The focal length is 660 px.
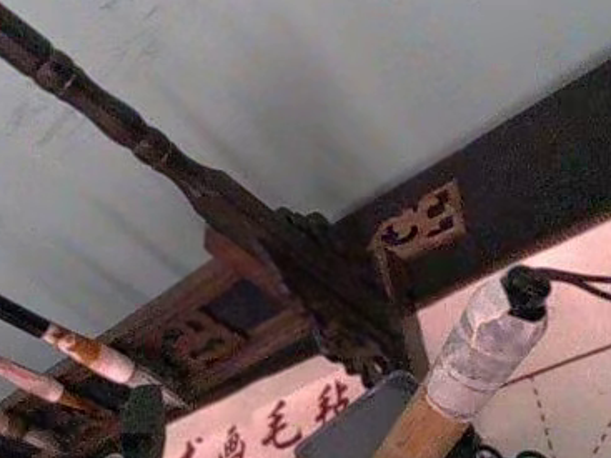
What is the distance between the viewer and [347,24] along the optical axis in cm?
31.7

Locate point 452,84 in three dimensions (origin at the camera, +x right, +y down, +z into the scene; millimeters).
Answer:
(76, -76, 344)

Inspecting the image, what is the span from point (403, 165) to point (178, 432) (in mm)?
210

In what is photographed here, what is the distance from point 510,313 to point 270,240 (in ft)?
0.443

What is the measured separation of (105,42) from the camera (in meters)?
0.319

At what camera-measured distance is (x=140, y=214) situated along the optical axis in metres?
0.410

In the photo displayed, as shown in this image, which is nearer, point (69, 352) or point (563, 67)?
point (69, 352)

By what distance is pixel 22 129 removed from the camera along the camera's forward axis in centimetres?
35.8

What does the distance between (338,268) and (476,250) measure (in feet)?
0.251

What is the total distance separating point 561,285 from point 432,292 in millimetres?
66

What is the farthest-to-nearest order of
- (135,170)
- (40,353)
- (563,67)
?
(40,353)
(135,170)
(563,67)

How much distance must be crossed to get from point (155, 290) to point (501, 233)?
0.252 metres

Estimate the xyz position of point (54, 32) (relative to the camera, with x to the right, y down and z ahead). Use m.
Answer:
(-0.125, -0.098, 0.313)

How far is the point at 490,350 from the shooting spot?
130 mm

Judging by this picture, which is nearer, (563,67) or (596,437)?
(596,437)

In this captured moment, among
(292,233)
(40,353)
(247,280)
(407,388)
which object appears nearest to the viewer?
(407,388)

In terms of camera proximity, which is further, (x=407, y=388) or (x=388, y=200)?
(x=388, y=200)

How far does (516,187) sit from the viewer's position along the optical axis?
0.324 metres

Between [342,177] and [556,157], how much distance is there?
0.122m

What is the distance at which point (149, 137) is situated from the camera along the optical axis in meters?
0.218

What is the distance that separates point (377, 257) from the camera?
1.092 ft

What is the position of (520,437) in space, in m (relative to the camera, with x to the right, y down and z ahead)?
(0.081, 0.079, 0.257)

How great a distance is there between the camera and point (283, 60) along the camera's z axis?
1.084 ft
